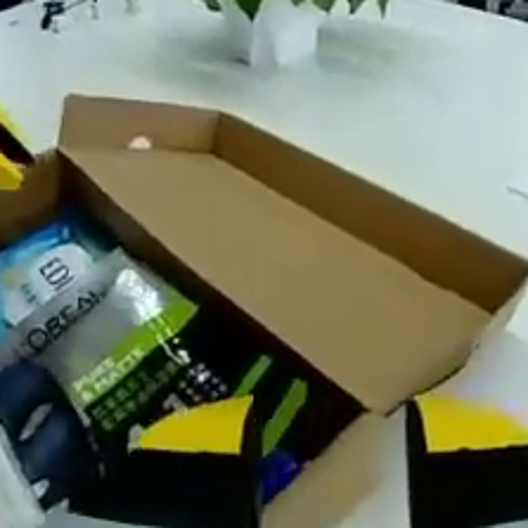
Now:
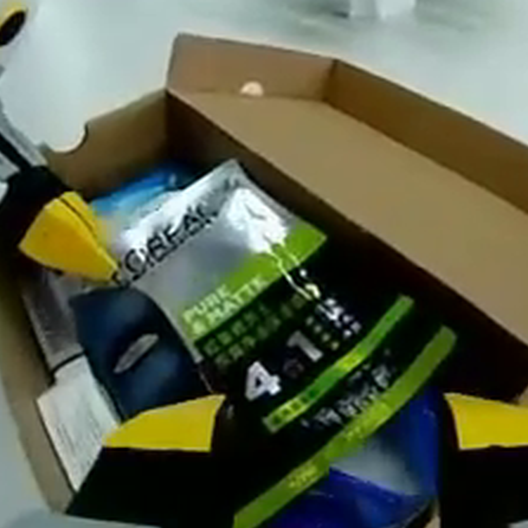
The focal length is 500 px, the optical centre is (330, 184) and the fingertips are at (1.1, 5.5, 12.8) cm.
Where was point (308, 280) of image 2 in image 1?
[181, 347]
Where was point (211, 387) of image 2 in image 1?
[97, 445]
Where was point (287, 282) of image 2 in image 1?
[163, 351]
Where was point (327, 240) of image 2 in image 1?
[199, 310]
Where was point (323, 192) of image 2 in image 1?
[194, 264]
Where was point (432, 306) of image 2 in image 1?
[287, 363]
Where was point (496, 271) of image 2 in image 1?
[340, 322]
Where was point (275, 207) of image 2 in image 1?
[154, 281]
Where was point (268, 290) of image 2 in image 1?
[147, 358]
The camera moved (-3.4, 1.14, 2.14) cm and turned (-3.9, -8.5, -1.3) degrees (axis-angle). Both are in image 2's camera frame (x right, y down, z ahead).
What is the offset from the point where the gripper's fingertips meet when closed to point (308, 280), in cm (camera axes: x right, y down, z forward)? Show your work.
In image 1: (181, 347)
Lens distortion: too large to triangulate
Depth ≈ 20.0 cm
Right of the camera = (x - centre x) · depth / focal length = (308 - 330) · 20.0 / 500 = -0.9 cm
Down from the camera = (y - centre y) · depth / focal length = (280 - 184) · 20.0 / 500 = 3.8 cm
Offset = (right, down, depth) - fingertips = (-0.9, 3.8, 20.0) - (1.1, 5.5, 12.8) = (-2.0, -1.7, 7.2) cm
Between the fingers? no
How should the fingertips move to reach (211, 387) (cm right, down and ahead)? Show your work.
In image 1: (97, 445)
Lens distortion: too large to triangulate
Depth ≈ 17.6 cm
Right of the camera ≈ -4.5 cm
Down from the camera ≈ 7.8 cm
Offset = (right, down, depth) - fingertips = (-4.5, 7.8, 17.6) - (1.1, 5.5, 12.8) = (-5.6, 2.3, 4.8) cm
Between the fingers? no
